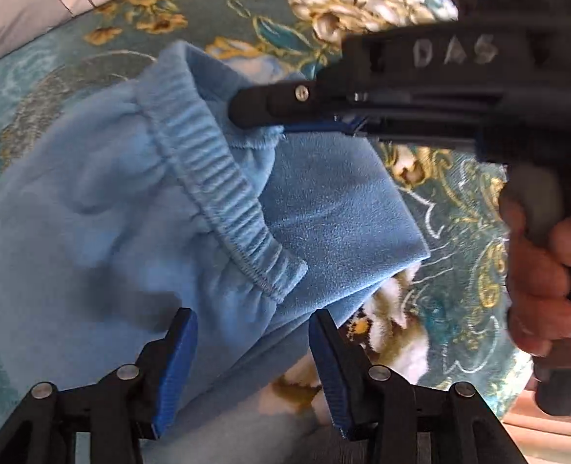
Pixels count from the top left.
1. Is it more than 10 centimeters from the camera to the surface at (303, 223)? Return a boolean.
True
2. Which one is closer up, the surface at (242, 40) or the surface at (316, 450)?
surface at (316, 450)
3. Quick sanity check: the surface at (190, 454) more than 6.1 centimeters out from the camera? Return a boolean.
True
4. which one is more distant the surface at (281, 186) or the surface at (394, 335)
surface at (394, 335)
